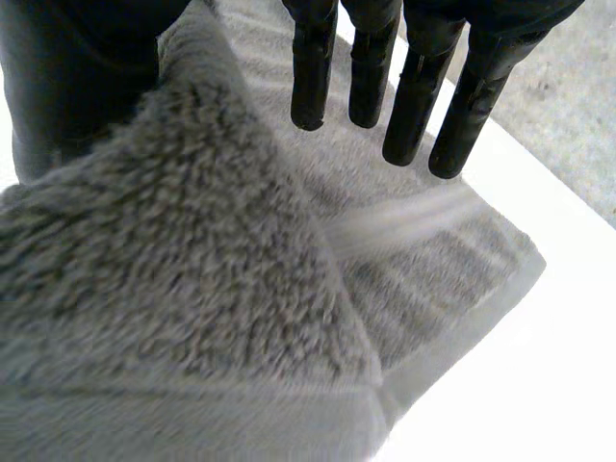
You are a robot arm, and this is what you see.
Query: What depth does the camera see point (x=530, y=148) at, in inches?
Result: Around 21.8 in.
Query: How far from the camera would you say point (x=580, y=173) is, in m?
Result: Around 0.524 m.
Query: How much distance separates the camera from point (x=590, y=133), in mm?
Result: Around 505 mm.
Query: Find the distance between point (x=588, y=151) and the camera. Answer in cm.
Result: Around 51.2 cm.
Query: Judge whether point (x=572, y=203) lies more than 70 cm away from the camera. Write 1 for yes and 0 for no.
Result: 0
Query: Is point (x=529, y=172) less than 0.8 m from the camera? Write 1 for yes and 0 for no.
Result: 1
